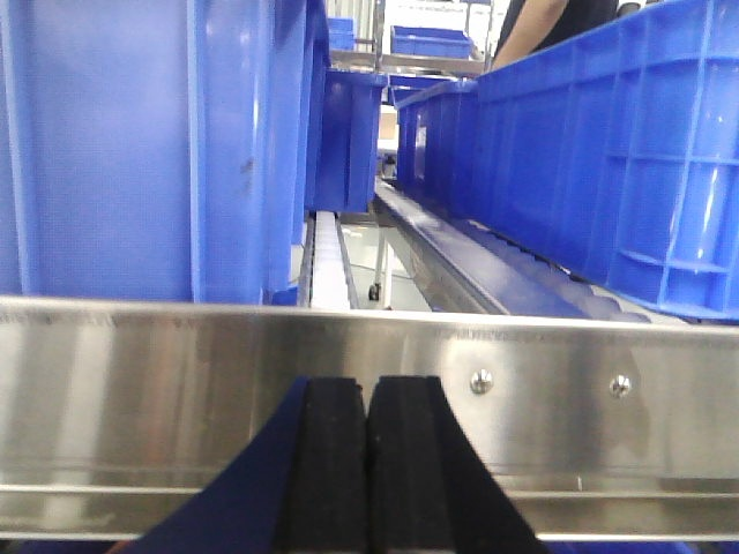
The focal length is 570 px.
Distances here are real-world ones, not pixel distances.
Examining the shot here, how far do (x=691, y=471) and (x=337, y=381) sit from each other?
215mm

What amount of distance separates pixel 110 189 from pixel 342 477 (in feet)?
0.602

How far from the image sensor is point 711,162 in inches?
11.35

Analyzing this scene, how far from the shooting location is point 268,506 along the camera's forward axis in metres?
0.073

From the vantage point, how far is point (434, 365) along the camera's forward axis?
9.11 inches

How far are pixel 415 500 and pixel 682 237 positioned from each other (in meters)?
0.287

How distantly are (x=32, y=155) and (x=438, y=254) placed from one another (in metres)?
0.340

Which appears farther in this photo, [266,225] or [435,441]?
[266,225]

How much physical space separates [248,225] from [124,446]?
3.95 inches

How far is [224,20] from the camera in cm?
21.5

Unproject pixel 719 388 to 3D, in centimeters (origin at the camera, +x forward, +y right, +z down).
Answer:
(24.8, 15.8, 6.0)

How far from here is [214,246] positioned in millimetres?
238

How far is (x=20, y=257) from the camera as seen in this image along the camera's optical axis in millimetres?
226

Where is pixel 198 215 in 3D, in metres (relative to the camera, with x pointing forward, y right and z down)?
(0.230, -0.065, -0.015)

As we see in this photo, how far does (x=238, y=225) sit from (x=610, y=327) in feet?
0.532

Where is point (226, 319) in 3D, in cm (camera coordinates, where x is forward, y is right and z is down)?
(21.9, -5.1, 2.6)

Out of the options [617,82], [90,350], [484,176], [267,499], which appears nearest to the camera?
[267,499]

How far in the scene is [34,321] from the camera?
21.4cm

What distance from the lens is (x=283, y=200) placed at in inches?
11.54

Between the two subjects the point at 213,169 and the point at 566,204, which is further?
the point at 566,204

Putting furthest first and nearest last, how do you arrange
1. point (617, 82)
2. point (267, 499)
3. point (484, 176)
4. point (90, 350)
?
point (484, 176), point (617, 82), point (90, 350), point (267, 499)

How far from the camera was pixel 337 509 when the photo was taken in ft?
0.247
